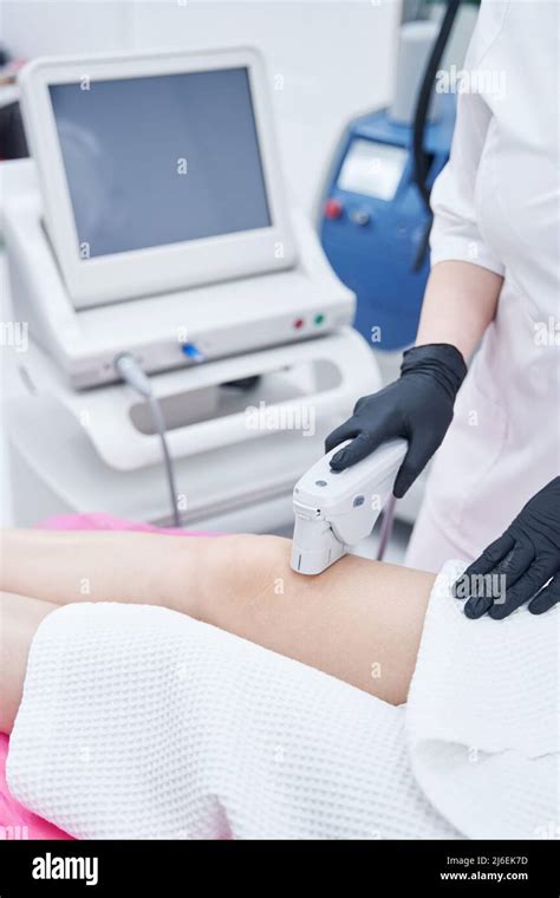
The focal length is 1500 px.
> From where this photo was taken, how far away is the black latex glove at (405, 412)?
a. 1.62 m b. 3.99 m c. 2.54 m
a.
> distance from camera to the medical device monitor at (157, 170)?
a. 1.25 m b. 2.02 m c. 3.28 m
b.
> Guess how far the blue equipment unit at (383, 222) is from the lens.
a. 3.59 m b. 2.51 m
b.
> Between the gray cable at (147, 392) and the white plastic casing at (340, 506), which is at greater depth?
a. the gray cable b. the white plastic casing
a.
> What distance is point (492, 633) from the camera at?
a. 3.09 m b. 1.47 m
b.
> how far away is point (69, 103) from the camera in this shot
a. 0.19 m b. 0.41 m c. 1.96 m d. 0.90 m
c.
> Taking 2.7 m as the threshold, is point (103, 108) beyond it from the camera?
a. No b. Yes
a.
> I want to know how far point (173, 209) is from the camera.
a. 5.11 m b. 3.24 m c. 8.06 m d. 2.05 m
d.
